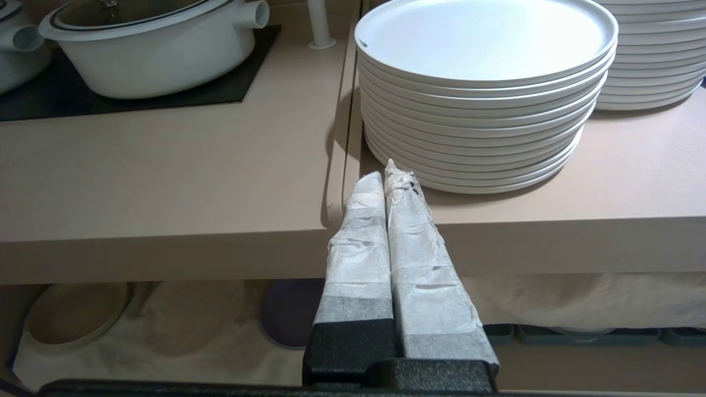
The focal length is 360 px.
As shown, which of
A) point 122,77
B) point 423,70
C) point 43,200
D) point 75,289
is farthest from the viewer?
point 75,289

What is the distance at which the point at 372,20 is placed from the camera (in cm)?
37.2

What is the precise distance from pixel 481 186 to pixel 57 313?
3.141 feet

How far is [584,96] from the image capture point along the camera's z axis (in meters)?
0.29

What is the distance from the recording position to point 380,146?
14.44 inches

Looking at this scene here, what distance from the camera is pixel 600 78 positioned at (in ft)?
0.96

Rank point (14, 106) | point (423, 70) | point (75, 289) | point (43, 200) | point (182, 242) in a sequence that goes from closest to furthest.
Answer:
point (423, 70) → point (182, 242) → point (43, 200) → point (14, 106) → point (75, 289)

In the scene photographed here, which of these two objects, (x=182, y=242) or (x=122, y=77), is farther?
(x=122, y=77)

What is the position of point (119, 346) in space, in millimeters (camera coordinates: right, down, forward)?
(-496, 306, 737)

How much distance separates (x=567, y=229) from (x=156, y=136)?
52.4 cm

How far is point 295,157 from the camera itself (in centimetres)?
42.5

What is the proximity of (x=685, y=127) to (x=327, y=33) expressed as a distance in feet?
1.81

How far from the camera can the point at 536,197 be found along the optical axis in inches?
13.44

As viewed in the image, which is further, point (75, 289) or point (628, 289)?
point (75, 289)

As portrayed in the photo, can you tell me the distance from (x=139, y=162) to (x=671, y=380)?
0.94m

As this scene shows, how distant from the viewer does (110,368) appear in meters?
0.72

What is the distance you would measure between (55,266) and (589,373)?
0.86 meters

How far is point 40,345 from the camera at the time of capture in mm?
731

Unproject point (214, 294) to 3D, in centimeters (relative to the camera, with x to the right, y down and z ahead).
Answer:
(-31.4, 20.8, 78.7)

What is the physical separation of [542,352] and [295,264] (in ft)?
1.90

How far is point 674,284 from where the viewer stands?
554 mm

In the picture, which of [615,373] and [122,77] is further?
[615,373]

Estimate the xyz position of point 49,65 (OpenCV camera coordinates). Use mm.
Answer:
(-634, -281, 726)
